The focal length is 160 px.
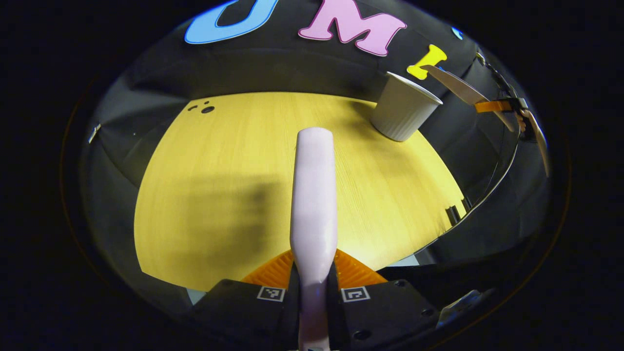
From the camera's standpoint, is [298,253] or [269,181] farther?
[269,181]

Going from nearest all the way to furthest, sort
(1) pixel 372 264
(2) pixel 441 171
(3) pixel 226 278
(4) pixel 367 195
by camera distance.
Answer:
(3) pixel 226 278, (1) pixel 372 264, (4) pixel 367 195, (2) pixel 441 171

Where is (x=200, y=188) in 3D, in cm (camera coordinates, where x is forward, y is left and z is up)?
(27.5, 24.1, -2.4)

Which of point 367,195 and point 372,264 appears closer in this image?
point 372,264

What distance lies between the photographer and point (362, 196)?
0.342m

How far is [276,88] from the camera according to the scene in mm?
531

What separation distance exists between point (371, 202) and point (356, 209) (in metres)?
0.046

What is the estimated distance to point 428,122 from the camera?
691 mm

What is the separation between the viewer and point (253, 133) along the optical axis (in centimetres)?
39.5

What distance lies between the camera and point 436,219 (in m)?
0.340

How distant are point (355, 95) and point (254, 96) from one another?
0.453 meters

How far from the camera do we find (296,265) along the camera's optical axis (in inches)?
3.68

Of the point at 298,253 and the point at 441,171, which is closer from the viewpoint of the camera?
the point at 298,253

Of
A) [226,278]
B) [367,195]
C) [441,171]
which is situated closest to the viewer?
[226,278]

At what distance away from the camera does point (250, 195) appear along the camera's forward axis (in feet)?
0.959

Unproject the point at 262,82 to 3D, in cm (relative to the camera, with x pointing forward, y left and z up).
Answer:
(48.4, 19.6, 43.5)

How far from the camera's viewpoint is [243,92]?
512mm

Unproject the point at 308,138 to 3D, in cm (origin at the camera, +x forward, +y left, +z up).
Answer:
(13.1, 0.3, 4.0)

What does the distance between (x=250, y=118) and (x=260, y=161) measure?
208 mm

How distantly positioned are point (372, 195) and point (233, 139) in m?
0.392

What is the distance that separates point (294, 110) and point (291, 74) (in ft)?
0.621

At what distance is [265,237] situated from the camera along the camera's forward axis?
0.250 meters

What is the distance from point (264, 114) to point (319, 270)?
20.02 inches
